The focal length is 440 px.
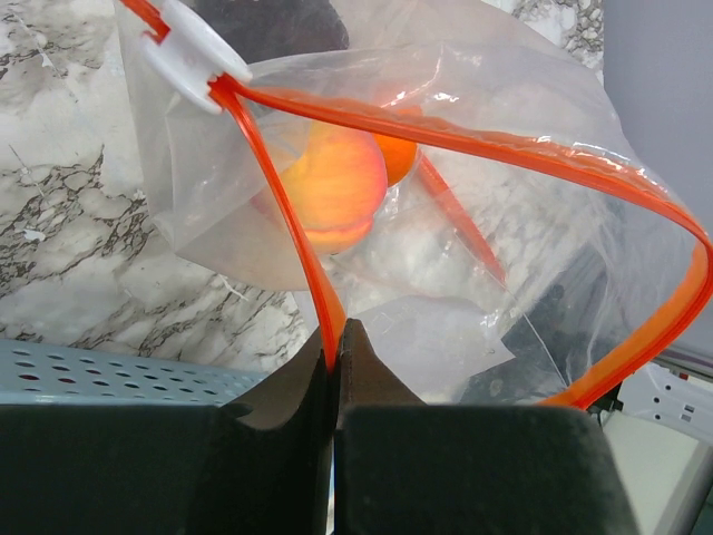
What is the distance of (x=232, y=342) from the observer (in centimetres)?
31.8

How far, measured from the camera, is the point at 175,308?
11.17 inches

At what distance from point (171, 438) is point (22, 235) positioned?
0.819 feet

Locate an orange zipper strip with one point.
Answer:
(490, 139)

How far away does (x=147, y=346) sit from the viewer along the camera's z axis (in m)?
0.278

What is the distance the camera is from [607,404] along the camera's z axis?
1.656 ft

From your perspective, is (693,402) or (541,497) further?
(693,402)

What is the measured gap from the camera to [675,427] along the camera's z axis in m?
0.454

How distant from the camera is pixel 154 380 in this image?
240 mm

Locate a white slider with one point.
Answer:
(187, 54)

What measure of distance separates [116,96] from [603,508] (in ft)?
0.900

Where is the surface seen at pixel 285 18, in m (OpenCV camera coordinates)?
(-0.047, -0.161, 0.274)

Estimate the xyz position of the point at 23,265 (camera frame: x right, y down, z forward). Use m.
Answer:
(-0.175, -0.004, 0.225)

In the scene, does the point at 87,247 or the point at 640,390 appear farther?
the point at 640,390

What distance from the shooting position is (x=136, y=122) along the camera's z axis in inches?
9.48

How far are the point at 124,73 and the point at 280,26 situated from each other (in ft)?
0.323

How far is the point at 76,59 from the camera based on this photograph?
0.217 meters

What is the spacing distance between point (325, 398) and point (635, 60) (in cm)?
69.7
